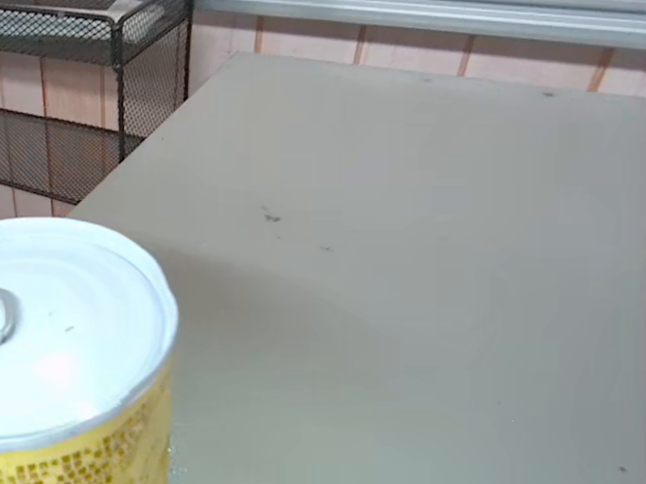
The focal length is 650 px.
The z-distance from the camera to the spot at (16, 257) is 153 millimeters.
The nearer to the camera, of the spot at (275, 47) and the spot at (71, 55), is the spot at (71, 55).
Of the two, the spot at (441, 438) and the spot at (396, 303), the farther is the spot at (396, 303).
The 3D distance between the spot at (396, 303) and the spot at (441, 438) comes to 57 millimeters.
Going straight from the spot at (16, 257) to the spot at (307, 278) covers 130 millimeters.
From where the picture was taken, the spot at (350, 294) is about 259 millimeters away.
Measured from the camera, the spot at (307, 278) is 263 millimeters away.
